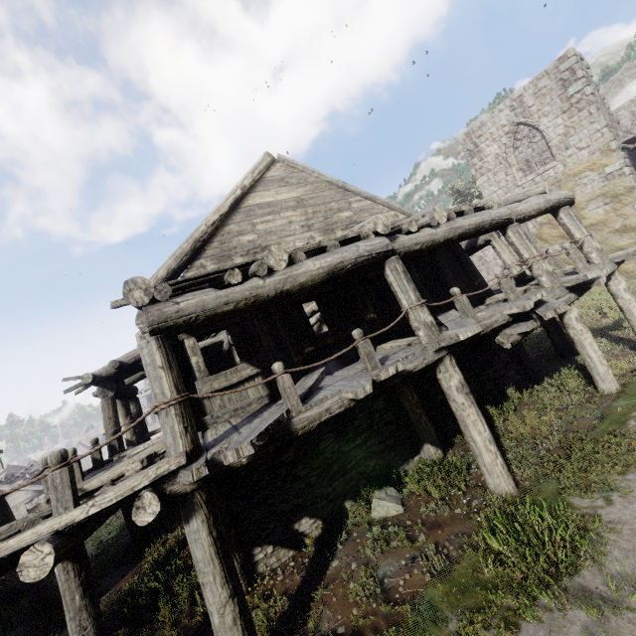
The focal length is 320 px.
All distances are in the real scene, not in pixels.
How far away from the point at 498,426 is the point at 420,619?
5.37 meters

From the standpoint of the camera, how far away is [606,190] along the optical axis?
50.2ft

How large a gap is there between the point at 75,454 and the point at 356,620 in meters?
6.32

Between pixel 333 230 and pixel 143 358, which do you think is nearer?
pixel 143 358

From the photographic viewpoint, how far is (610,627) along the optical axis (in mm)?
2893

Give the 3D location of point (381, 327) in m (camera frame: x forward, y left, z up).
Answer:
(7.90, -1.57, -0.23)

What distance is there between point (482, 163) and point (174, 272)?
64.2ft

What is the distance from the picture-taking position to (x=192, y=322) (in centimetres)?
480

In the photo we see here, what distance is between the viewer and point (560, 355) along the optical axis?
10.8 m

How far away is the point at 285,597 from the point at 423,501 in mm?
2978

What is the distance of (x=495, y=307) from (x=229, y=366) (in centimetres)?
1688

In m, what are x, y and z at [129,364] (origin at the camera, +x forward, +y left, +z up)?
(10.34, 6.12, -1.50)

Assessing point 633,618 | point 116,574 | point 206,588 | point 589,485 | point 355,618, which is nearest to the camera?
point 633,618

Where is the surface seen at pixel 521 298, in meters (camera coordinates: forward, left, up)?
(7.25, -4.63, 0.44)

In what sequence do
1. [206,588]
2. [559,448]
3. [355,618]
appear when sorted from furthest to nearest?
[559,448]
[355,618]
[206,588]

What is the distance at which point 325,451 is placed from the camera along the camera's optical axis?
6.85m

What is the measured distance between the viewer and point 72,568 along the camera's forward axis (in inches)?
201

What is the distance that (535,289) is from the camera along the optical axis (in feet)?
26.8

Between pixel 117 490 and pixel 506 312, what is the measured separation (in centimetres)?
733

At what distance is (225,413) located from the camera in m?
6.45

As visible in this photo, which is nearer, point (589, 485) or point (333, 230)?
point (589, 485)

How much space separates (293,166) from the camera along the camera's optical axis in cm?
899
